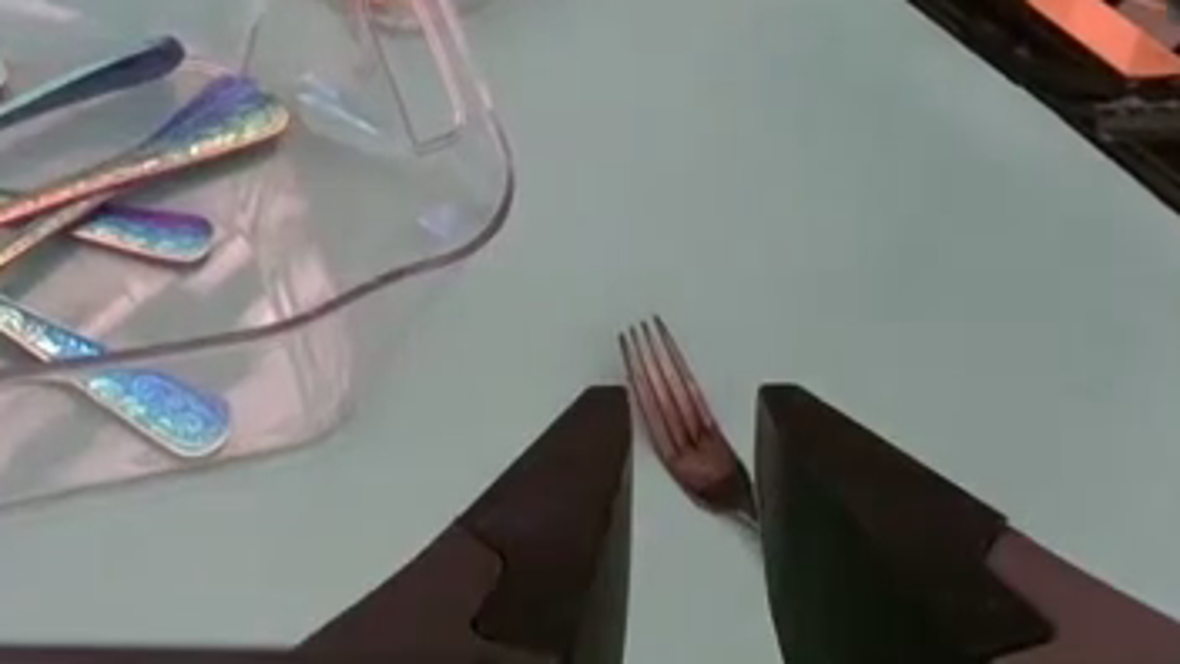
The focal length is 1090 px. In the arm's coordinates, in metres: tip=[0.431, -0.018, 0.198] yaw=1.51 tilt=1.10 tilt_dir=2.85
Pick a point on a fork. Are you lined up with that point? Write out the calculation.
Fork: pixel (698, 457)
Going straight down, the gripper lands: below the picture
Offset right in the picture: about 0.113 m
Offset up in the picture: about 0.119 m
Picture right, in the arm's axes = (cos(yaw), sin(yaw)) = (cos(1.51), sin(1.51)) = (0.061, 0.998)
Picture up, in the arm's axes = (-sin(yaw), cos(yaw)) = (-0.998, 0.061)
Move = offset right * picture right + offset up * picture up = 0.113 * (0.061, 0.998) + 0.119 * (-0.998, 0.061) = (-0.112, 0.120) m
Goal = tip + move = (0.431, -0.018) + (-0.112, 0.120) = (0.319, 0.102) m
Length of the move = sqrt((-0.112)^2 + 0.120^2) = 0.164 m
Lined up (within 0.02 m)? 0.164 >= 0.02, so no
